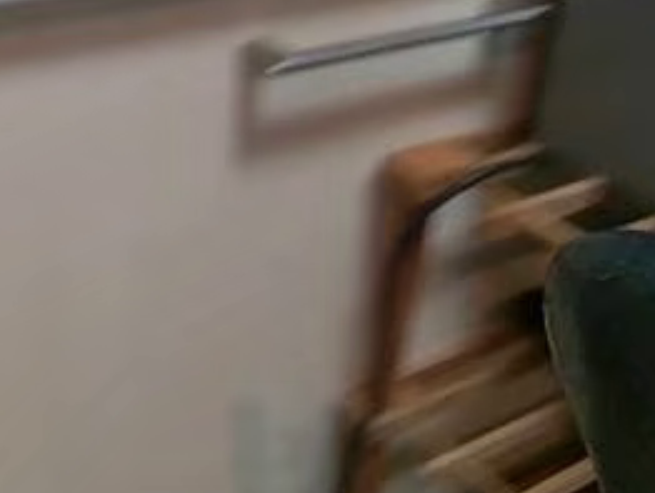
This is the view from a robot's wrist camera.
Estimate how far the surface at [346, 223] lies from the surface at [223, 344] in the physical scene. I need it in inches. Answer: They're about 3.9 in apart.
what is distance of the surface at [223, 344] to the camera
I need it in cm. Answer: Looks like 57.8 cm.
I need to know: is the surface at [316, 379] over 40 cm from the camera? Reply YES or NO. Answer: YES
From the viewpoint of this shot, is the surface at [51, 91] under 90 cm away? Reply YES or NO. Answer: YES
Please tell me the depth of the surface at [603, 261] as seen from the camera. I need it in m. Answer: Approximately 0.098 m.
